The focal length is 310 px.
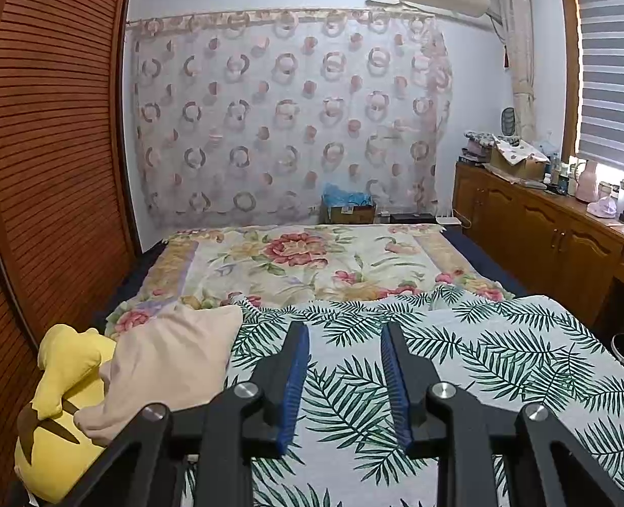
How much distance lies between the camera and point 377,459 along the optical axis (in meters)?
0.249

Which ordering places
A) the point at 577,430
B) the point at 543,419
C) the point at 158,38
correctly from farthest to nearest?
1. the point at 158,38
2. the point at 577,430
3. the point at 543,419

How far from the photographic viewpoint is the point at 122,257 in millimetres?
1116

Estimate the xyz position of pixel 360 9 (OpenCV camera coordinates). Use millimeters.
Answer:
(273, -1641, 1620)

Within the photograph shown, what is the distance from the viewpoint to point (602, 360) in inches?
11.50

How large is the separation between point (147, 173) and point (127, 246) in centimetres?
104.0

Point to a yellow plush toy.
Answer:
[63, 394]

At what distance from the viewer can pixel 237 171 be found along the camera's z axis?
2040mm

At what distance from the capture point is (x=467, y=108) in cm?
196.2

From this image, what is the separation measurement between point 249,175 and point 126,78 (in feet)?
3.906

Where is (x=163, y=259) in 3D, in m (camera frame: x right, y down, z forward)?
(-0.595, 0.027, 1.155)

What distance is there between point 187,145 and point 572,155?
253.9 cm

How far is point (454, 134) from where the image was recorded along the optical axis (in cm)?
204.7

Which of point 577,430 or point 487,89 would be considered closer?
point 577,430

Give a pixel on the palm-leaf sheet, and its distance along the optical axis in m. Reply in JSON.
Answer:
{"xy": [476, 369], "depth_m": 0.341}

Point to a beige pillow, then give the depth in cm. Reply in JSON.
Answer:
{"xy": [165, 369], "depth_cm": 31.0}

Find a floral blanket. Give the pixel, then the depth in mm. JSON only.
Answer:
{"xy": [308, 263], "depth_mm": 1216}

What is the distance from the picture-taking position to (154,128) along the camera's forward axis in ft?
6.040

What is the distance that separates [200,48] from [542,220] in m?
2.320

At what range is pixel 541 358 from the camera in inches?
13.14

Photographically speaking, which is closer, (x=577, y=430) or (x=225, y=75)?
(x=577, y=430)
